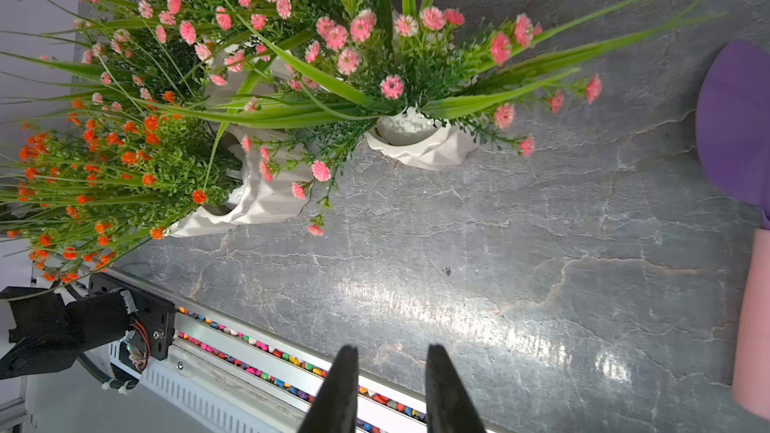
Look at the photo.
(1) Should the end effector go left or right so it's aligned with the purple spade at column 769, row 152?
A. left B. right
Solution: B.
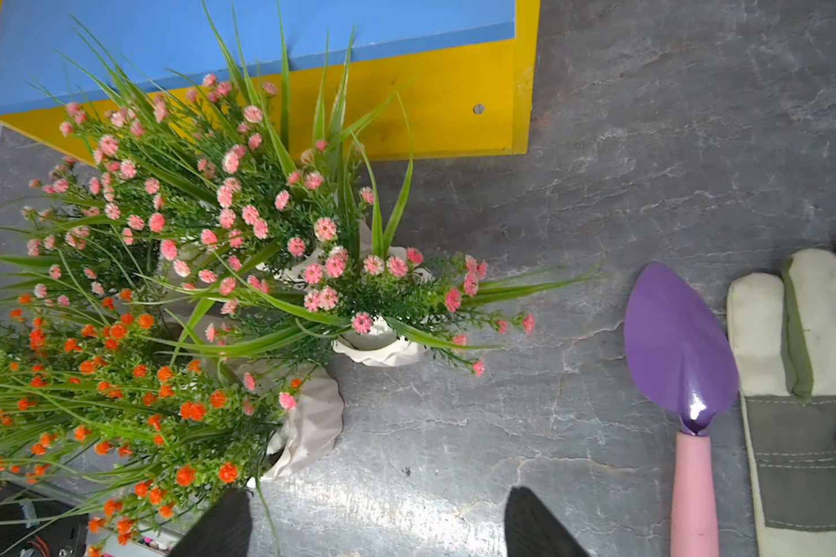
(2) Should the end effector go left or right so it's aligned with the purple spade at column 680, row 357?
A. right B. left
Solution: A.
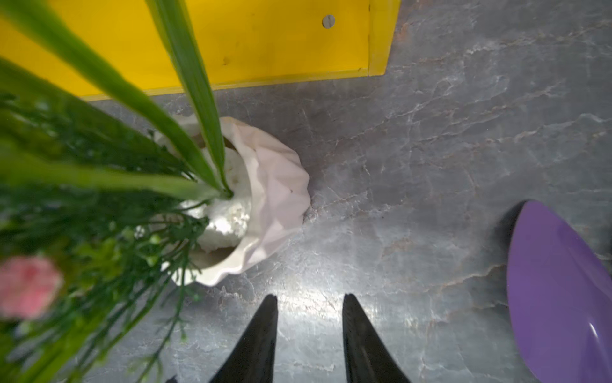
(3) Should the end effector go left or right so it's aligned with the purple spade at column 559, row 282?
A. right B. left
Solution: A.
